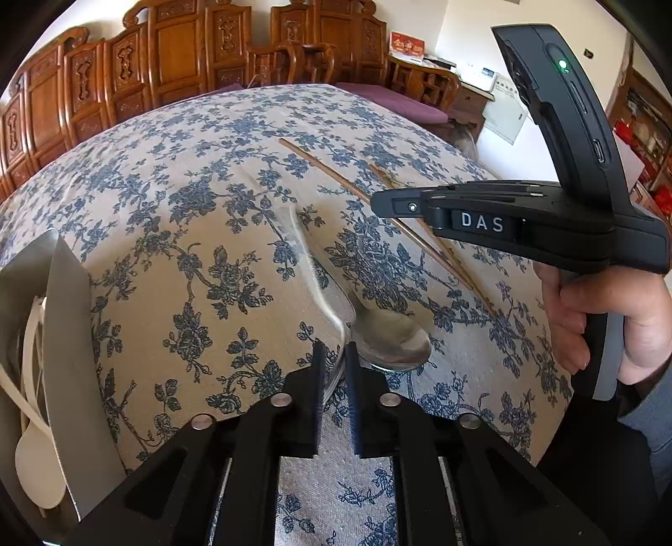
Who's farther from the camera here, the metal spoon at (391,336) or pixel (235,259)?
pixel (235,259)
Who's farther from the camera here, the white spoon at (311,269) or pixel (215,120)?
pixel (215,120)
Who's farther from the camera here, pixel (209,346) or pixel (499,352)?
pixel (499,352)
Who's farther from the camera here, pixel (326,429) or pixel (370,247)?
pixel (370,247)
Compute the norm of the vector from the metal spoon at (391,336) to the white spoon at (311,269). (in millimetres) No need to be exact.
around 72 mm
